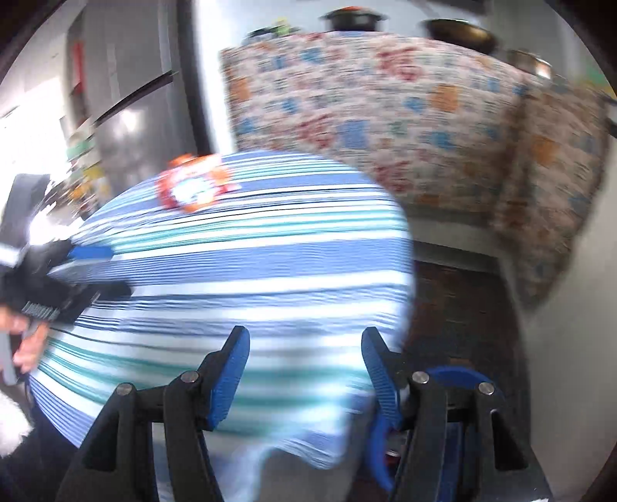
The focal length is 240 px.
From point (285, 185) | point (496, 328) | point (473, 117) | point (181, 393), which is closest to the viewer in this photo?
point (181, 393)

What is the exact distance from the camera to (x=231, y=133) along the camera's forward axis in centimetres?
70.0

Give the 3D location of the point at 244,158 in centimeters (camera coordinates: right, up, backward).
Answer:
(-13.9, 25.0, -49.8)

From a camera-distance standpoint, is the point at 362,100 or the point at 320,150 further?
the point at 320,150

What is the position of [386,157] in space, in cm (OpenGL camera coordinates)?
(24.3, 32.4, -62.7)

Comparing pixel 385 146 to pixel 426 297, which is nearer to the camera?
pixel 385 146

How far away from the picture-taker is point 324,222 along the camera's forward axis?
0.277 meters

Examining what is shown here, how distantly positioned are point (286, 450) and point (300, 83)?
761 millimetres

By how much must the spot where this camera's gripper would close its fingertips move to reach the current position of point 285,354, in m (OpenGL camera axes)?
(-0.015, -0.024, -0.027)

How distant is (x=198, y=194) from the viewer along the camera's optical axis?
1.000 ft

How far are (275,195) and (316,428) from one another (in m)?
0.303

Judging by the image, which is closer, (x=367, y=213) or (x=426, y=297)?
(x=367, y=213)

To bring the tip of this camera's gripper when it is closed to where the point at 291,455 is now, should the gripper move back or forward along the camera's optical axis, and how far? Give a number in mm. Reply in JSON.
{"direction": "back", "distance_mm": 25}

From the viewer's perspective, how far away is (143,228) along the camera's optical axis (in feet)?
0.971

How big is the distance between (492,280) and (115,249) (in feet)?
3.783

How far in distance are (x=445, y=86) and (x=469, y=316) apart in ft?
2.388

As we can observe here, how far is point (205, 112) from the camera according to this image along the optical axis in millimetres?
609

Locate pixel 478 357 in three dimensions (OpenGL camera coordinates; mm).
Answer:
(534, -280, -547)

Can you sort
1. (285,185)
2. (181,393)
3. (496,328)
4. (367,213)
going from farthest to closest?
1. (496,328)
2. (285,185)
3. (367,213)
4. (181,393)

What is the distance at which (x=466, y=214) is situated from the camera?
2.134ft

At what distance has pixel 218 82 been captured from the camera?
1.816ft

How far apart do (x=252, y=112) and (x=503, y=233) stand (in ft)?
2.915

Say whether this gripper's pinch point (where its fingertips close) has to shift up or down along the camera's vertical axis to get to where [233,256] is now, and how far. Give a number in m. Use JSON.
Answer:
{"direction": "up", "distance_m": 0.046}

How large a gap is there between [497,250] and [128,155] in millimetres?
1713

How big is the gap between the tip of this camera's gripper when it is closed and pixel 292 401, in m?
0.048

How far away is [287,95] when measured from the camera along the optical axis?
56.9 cm

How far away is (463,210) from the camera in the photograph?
0.644 meters
